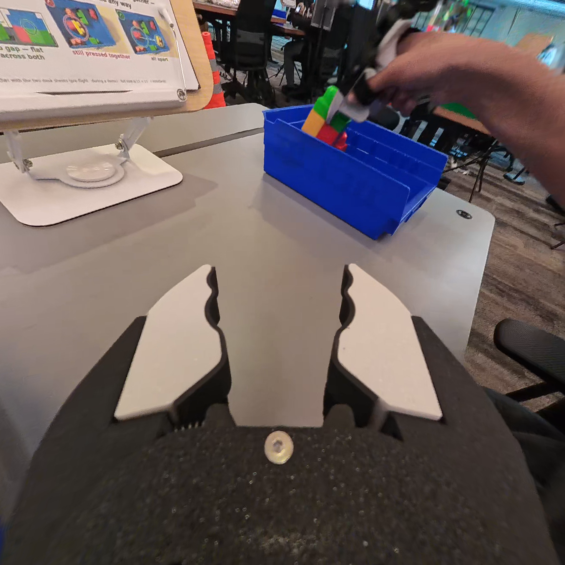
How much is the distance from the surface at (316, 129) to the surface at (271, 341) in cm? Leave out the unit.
38.4
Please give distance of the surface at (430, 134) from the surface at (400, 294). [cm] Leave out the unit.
161.3
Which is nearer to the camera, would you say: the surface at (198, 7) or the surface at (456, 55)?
surface at (456, 55)
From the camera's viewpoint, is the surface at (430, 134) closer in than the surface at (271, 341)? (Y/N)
N
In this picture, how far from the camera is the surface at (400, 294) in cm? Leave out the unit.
33.4
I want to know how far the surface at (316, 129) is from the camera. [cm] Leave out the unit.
42.4
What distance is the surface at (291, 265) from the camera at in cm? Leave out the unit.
33.1
